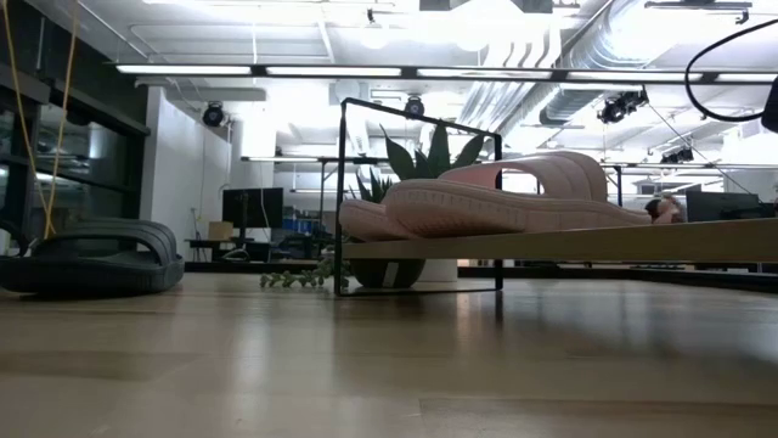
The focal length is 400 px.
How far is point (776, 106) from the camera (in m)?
0.299
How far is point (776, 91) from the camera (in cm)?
29.7
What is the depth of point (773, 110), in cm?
30.1
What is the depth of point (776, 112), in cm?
30.0
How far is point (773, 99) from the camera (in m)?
0.300
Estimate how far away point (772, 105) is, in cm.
30.2
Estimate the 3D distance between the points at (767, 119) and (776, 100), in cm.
1.6
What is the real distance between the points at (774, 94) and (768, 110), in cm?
1.3
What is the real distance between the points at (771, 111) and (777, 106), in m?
0.007
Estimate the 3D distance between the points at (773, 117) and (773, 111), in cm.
0.5
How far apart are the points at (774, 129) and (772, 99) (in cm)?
2.3
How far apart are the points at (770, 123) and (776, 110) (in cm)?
1.1
